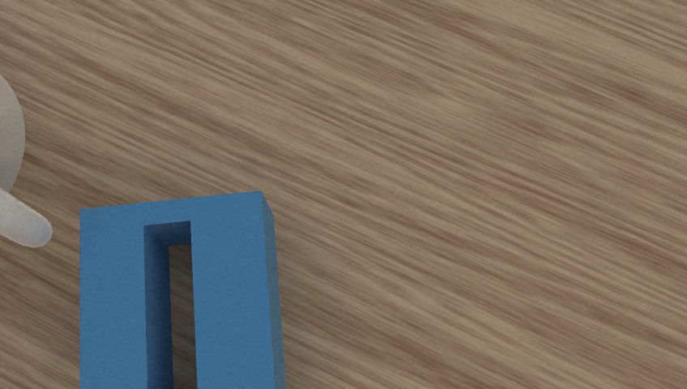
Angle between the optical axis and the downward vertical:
16°
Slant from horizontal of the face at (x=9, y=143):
90°
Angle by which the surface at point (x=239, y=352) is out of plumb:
90°
